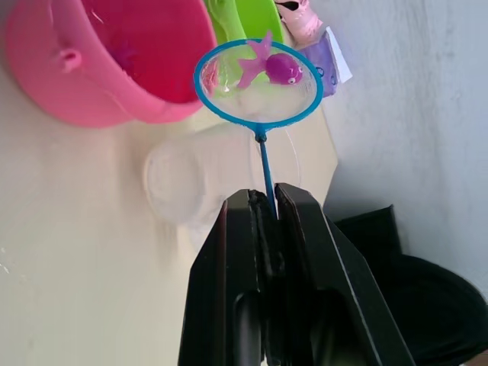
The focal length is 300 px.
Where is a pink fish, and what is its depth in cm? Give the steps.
Pixel: (270, 69)
Edges: (238, 61), (292, 57)
Size in the image = √((292 - 238)² + (61 - 57)²) = 54 px
True size ≈ 3.3 cm
Depth = focal length · true size / size in the image = 300 · 3.3 / 54 = 18.3 cm
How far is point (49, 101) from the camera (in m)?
0.175
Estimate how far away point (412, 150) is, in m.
0.776
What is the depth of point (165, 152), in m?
0.250
